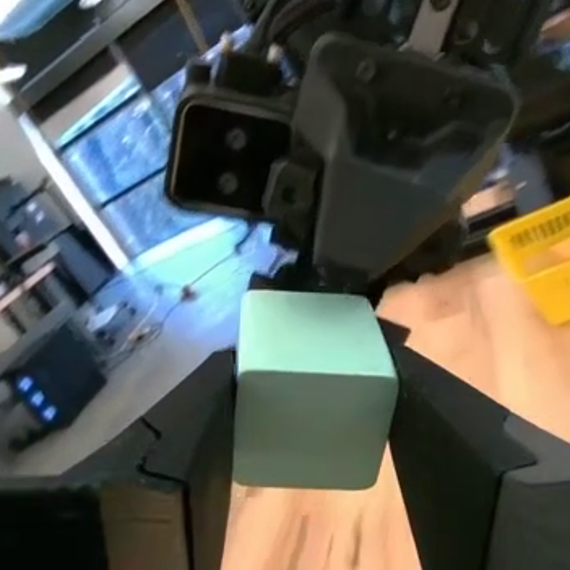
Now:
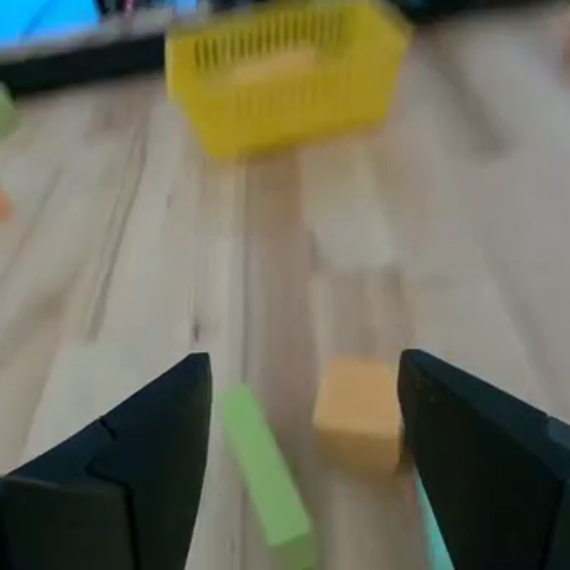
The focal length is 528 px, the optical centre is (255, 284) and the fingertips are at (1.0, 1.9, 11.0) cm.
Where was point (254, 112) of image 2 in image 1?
out of view
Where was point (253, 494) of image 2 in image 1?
out of view
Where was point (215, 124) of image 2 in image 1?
[551, 293]
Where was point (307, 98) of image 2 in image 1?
out of view
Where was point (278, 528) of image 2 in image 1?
out of view
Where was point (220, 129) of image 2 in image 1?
[557, 296]
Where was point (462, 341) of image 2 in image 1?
out of view
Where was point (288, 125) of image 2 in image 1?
out of view
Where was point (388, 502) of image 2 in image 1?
out of view
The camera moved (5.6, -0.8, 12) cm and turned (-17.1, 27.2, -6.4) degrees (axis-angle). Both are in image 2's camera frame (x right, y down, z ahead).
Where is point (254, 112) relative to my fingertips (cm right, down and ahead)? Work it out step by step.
Match in image 1: out of view, so can't triangulate
Depth by eye ≈ 33.8 cm
Right of the camera = (x − centre x) × depth ÷ focal length = (254 − 255) × 33.8 ÷ 528 = -0.1 cm
Down from the camera = (y − centre y) × depth ÷ focal length = (112 − 284) × 33.8 ÷ 528 = -11.0 cm
Offset = (right, down, depth) − fingertips = (-0.1, -11.0, 33.8) − (1.0, 1.9, 11.0) = (-1.1, -12.9, 22.8) cm
Would closing now pinch that exact spot? no
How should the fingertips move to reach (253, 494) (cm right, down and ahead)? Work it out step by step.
Match in image 1: out of view, so can't triangulate
Depth by eye ≈ 16.7 cm
Right of the camera = (x − centre x) × depth ÷ focal length = (253 − 255) × 16.7 ÷ 528 = -0.1 cm
Down from the camera = (y − centre y) × depth ÷ focal length = (494 − 284) × 16.7 ÷ 528 = 6.6 cm
Offset = (right, down, depth) − fingertips = (-0.1, 6.6, 16.7) − (1.0, 1.9, 11.0) = (-1.1, 4.7, 5.7) cm
Would closing now pinch that exact spot? no
